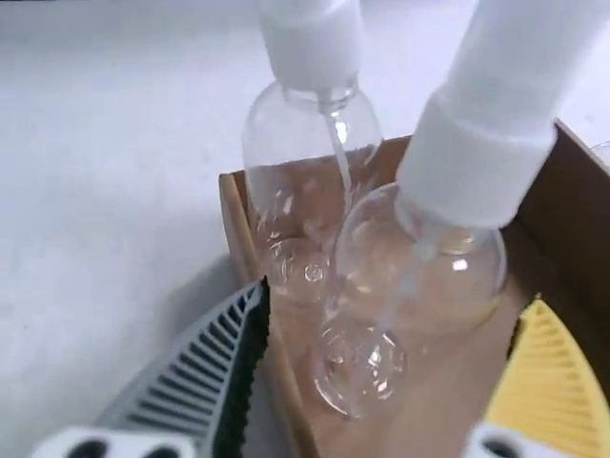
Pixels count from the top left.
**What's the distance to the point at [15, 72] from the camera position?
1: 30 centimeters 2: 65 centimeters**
1

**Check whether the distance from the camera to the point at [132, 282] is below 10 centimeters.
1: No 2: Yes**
1

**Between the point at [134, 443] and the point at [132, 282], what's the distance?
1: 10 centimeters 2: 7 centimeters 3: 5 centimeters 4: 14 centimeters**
4

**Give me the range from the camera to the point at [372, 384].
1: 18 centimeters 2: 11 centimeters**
1

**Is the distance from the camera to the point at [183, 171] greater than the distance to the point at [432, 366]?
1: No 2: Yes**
2

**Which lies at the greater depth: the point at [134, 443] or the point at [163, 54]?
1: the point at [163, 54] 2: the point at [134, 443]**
1

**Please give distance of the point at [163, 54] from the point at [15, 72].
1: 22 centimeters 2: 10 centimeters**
2

